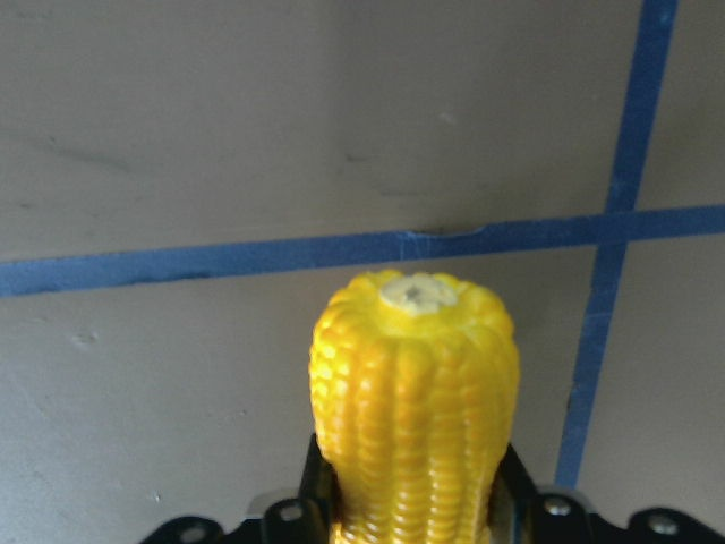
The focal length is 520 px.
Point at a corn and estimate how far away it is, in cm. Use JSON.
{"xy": [414, 354], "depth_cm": 11.3}
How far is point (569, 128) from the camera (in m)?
0.143
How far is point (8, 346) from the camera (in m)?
0.148
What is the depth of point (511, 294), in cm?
16.5
